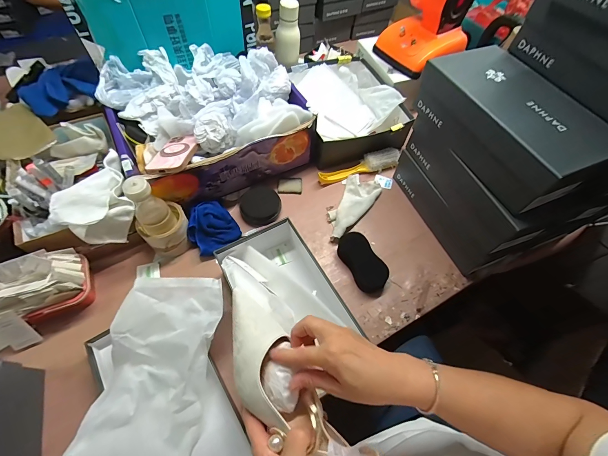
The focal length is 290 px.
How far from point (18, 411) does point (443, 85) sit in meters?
0.835

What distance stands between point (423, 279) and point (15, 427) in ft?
2.301

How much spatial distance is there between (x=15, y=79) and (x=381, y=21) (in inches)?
42.92

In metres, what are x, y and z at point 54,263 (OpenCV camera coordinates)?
(-0.428, 0.060, 0.499)

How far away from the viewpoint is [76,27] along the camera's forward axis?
557 mm

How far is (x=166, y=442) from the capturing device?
0.440 m

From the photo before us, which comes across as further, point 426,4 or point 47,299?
point 426,4

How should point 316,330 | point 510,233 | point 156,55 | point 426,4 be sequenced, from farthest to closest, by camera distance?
point 426,4 → point 156,55 → point 510,233 → point 316,330

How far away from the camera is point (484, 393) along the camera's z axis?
12.46 inches

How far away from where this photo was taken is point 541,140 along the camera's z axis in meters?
0.472

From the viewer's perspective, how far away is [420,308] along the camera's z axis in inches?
22.90

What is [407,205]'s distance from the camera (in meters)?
0.710

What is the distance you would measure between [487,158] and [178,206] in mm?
564

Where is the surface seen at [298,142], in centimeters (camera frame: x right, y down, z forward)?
(-1.3, -19.4, 66.6)

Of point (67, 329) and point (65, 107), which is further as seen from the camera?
point (65, 107)

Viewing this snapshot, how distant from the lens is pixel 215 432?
1.488 ft

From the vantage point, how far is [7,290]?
48.9cm

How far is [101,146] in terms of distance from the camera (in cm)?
66.0

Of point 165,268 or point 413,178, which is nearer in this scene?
point 165,268

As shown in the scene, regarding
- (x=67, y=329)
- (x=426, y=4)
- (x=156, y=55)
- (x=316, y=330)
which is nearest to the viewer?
(x=316, y=330)

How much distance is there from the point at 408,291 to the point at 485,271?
189 mm

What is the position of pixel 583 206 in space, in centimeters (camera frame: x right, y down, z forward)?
(59.9, -4.5, 62.5)

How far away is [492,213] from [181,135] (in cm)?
63.4
